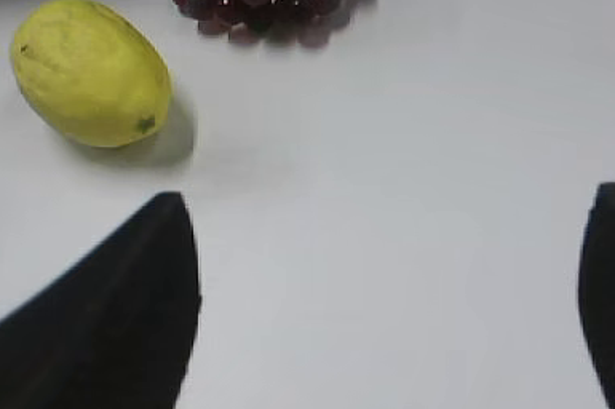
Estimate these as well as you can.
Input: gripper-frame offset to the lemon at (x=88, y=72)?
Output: 0.137 meters left, 0.069 meters down, 0.238 meters forward
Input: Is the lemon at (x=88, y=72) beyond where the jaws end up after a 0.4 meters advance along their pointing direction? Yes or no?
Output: no
